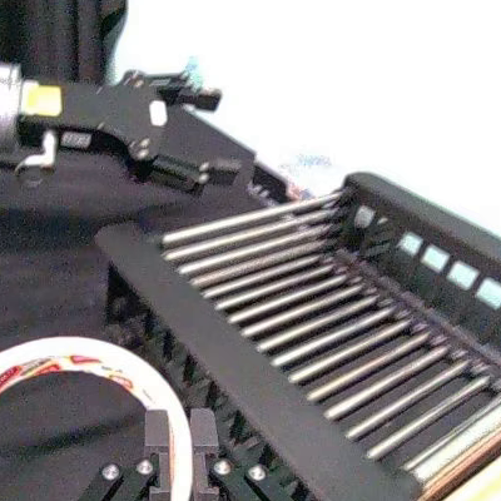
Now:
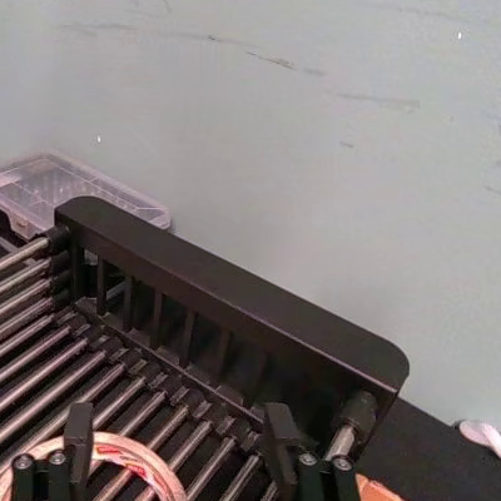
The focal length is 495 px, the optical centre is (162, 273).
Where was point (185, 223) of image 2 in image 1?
hidden
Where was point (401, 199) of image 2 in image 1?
out of view
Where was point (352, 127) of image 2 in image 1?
out of view
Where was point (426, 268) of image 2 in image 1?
out of view
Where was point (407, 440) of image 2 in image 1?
out of view
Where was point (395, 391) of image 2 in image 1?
out of view
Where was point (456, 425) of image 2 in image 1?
out of view
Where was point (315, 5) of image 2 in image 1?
out of view
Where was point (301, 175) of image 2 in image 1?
out of view
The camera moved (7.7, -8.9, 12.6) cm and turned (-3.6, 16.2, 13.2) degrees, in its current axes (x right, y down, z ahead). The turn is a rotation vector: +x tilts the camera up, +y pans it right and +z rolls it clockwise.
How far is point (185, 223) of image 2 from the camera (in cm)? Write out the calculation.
Match in image 1: hidden, so can't triangulate
Depth by eye ≈ 40.2 cm
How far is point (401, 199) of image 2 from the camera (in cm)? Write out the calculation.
Match in image 1: out of view, so can't triangulate
Depth by eye ≈ 28.1 cm
